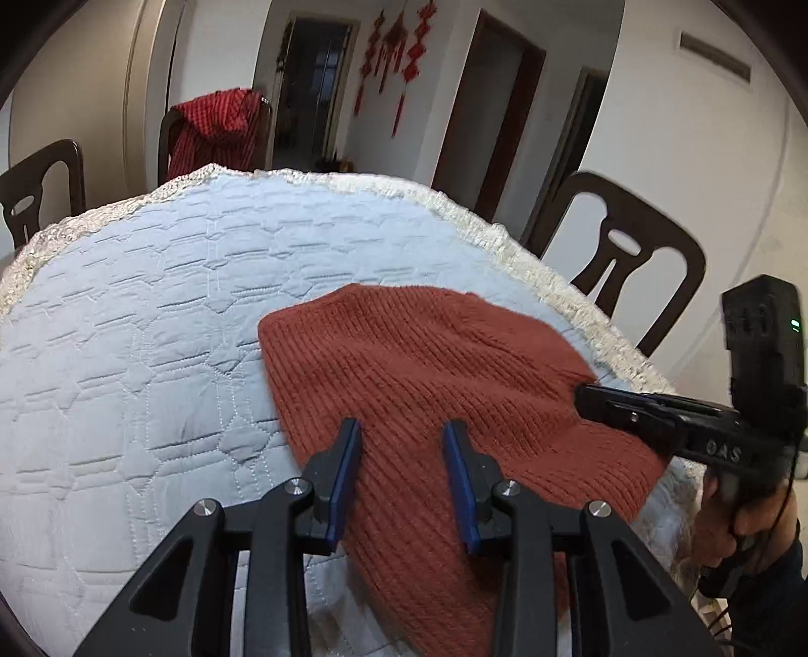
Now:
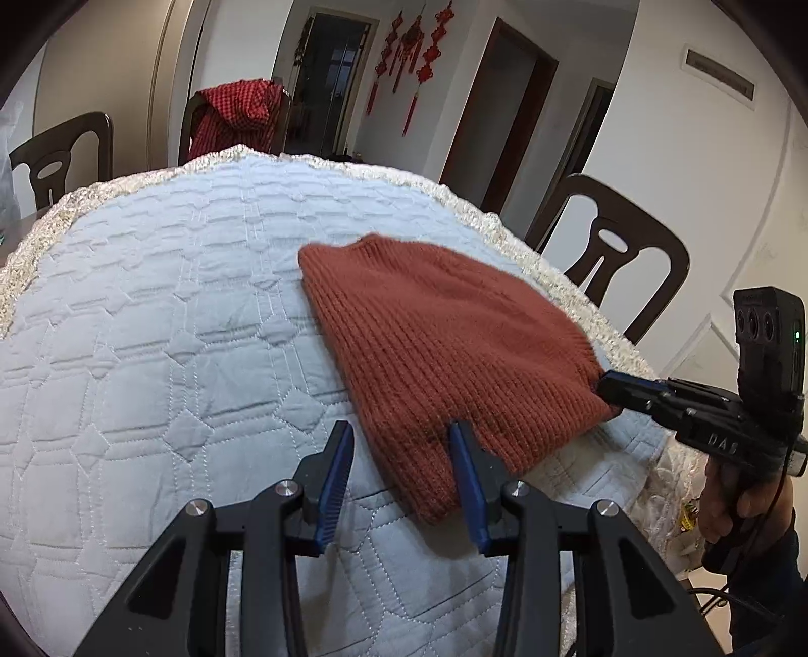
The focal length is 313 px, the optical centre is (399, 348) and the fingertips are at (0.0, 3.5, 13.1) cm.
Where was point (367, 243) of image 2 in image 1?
[346, 297]
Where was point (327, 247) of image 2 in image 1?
[297, 308]
